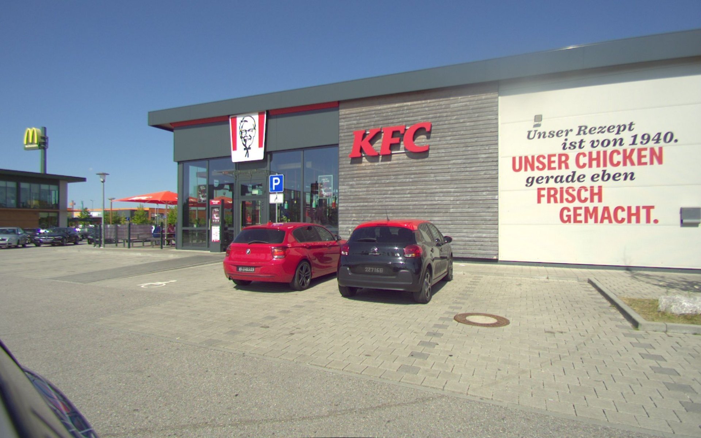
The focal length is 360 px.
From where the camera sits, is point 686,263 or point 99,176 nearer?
point 686,263

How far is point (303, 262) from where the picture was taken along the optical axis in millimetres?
7781

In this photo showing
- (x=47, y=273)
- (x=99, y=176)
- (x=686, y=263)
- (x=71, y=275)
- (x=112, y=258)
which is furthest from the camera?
(x=99, y=176)

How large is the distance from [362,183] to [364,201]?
65 cm

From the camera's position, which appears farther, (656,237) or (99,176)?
(99,176)

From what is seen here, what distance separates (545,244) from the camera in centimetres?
1050

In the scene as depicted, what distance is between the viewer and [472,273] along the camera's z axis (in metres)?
9.67

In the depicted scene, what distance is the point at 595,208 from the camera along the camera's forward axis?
393 inches

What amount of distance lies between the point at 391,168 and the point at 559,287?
6328 mm

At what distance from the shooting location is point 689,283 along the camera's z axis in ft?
24.8

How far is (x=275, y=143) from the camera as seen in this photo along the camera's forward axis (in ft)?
48.1

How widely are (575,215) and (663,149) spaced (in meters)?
2.54

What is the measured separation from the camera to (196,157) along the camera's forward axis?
1658 cm

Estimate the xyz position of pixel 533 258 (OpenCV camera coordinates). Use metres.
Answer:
(5.50, 1.14, 10.64)

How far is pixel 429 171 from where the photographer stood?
39.0ft

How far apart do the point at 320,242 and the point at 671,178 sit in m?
9.10

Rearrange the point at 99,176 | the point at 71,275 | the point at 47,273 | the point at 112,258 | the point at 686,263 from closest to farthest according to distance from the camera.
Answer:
the point at 686,263, the point at 71,275, the point at 47,273, the point at 112,258, the point at 99,176

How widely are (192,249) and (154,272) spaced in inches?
248

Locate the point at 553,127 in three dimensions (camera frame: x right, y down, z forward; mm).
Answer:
(5992, -2514, 10469)

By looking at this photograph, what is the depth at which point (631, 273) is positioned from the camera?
893cm

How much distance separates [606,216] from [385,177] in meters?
6.43

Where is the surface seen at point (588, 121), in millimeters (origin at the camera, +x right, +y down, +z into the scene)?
(6732, -2580, 10079)

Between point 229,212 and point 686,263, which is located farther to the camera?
point 229,212
